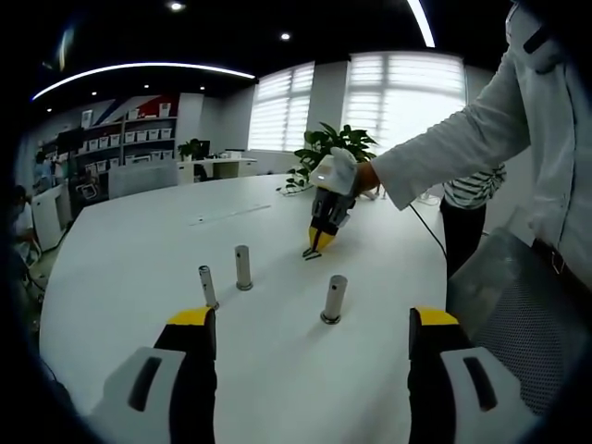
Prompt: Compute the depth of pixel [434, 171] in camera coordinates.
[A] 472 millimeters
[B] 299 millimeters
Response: B

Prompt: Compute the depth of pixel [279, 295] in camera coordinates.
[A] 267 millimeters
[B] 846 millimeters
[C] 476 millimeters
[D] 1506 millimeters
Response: A

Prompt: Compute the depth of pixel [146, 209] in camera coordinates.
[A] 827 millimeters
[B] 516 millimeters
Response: B

